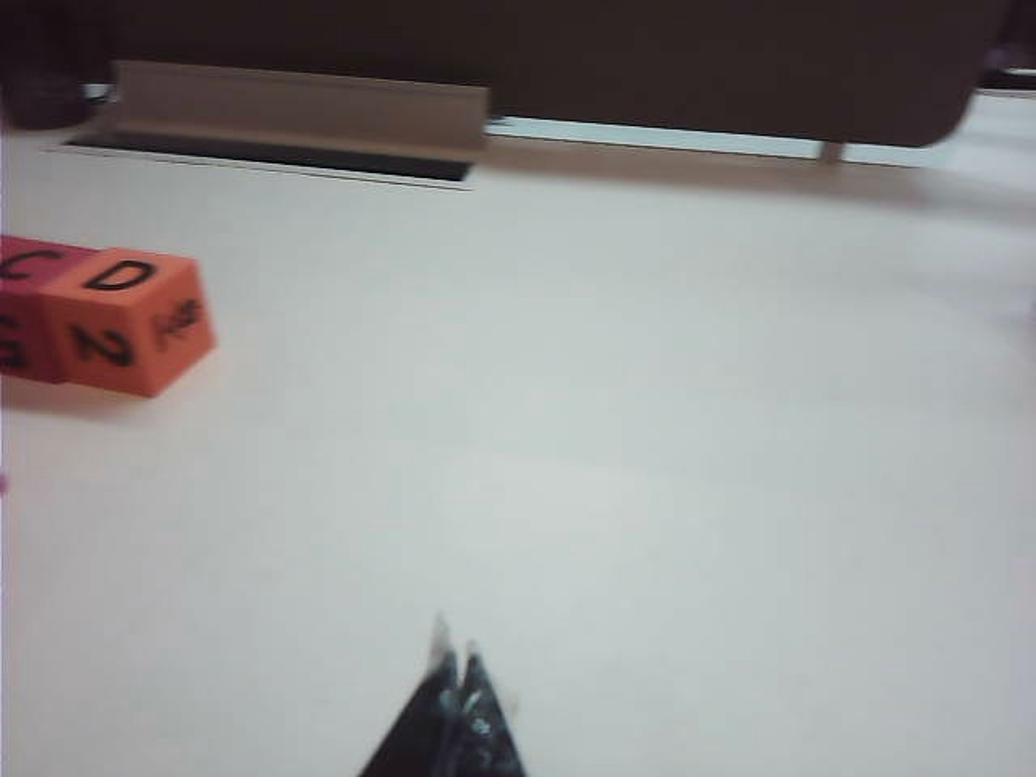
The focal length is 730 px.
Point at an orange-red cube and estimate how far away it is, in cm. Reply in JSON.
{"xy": [130, 319], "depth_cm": 33.4}
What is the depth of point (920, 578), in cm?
28.1
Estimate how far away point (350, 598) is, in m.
0.265
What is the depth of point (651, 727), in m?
0.228
